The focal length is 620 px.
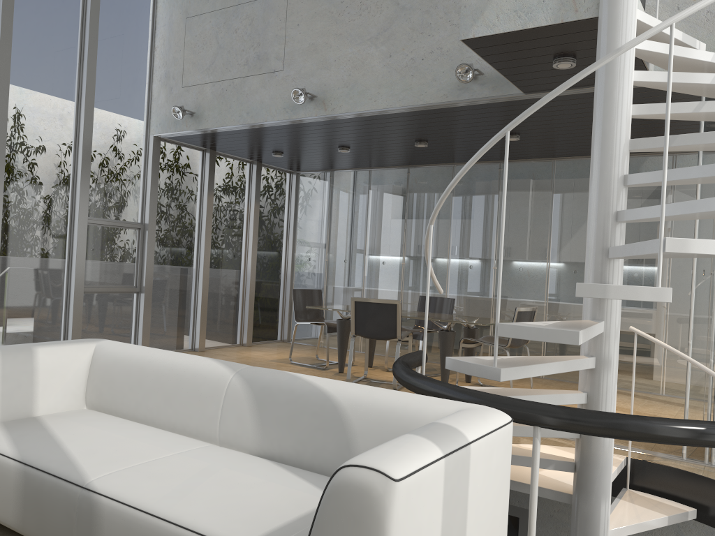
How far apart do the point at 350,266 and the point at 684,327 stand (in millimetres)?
4456

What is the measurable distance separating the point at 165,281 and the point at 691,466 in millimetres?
6076

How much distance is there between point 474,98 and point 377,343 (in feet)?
14.7

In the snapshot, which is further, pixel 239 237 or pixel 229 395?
pixel 239 237

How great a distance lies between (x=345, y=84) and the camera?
5.94m

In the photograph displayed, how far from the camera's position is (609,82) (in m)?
3.38

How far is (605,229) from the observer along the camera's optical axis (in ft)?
11.0

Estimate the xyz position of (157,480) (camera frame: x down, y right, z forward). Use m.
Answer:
(0.78, -0.74, 2.28)

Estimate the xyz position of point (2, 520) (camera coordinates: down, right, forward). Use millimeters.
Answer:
(1025, -1438, 2508)

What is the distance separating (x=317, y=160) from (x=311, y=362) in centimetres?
281

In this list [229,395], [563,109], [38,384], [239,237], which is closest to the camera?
[229,395]

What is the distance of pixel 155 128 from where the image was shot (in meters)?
7.46

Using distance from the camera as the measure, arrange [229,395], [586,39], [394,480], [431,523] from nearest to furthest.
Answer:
[394,480]
[431,523]
[229,395]
[586,39]

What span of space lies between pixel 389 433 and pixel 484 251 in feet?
19.4

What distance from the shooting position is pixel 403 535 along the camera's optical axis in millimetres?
1587

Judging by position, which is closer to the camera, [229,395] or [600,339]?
[229,395]

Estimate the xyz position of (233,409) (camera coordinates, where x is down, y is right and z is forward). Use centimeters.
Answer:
(64, -56, 279)

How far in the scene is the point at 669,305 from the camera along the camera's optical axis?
6854 mm

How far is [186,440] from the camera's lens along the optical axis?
9.26ft

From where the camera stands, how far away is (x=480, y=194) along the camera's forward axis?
26.5ft

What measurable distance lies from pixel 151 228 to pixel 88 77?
1818 mm

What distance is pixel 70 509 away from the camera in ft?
7.41

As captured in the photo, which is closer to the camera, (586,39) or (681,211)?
(681,211)
